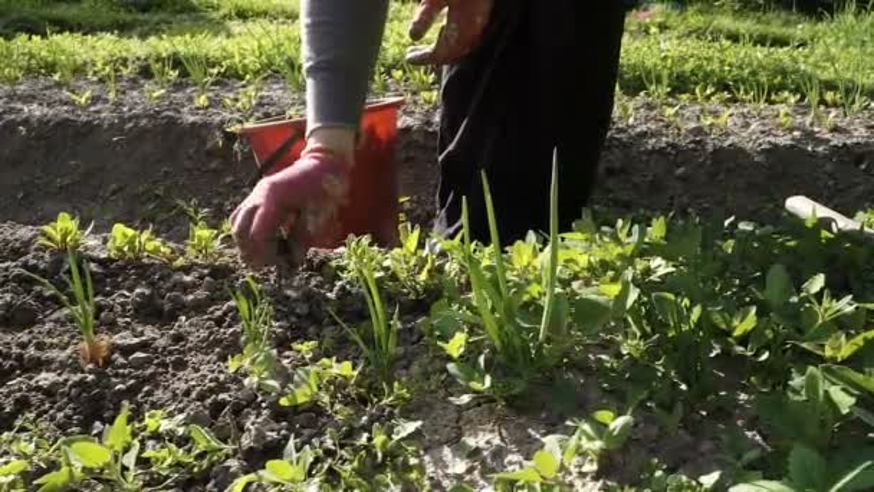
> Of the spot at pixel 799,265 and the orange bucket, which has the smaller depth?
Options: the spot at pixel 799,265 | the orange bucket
the spot at pixel 799,265
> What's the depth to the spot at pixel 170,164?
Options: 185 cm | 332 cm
332 cm
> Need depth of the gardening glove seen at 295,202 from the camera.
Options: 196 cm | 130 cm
196 cm
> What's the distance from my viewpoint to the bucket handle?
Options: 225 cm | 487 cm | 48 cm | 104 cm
225 cm
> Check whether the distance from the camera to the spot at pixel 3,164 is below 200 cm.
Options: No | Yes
No
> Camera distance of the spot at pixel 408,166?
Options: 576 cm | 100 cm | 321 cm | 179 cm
321 cm
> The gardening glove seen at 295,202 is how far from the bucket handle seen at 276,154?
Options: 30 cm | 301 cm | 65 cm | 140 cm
30 cm
